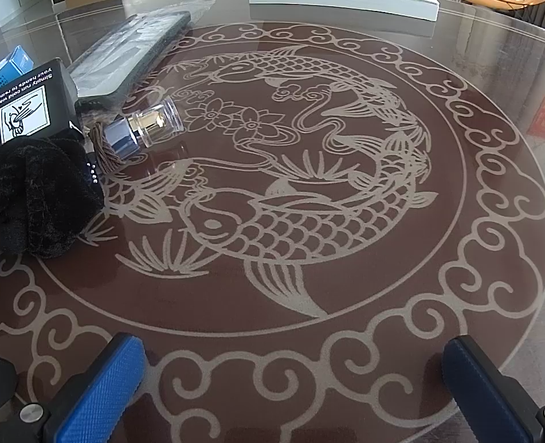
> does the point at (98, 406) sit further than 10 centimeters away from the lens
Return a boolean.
False
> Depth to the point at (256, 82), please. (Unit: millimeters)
Roughly 215 millimeters
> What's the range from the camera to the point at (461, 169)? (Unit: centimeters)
Roughly 16 centimeters
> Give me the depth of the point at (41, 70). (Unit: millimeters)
Roughly 157 millimeters
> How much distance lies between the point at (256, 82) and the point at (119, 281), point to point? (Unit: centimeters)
Roughly 15 centimeters
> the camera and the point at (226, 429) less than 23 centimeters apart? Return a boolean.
True
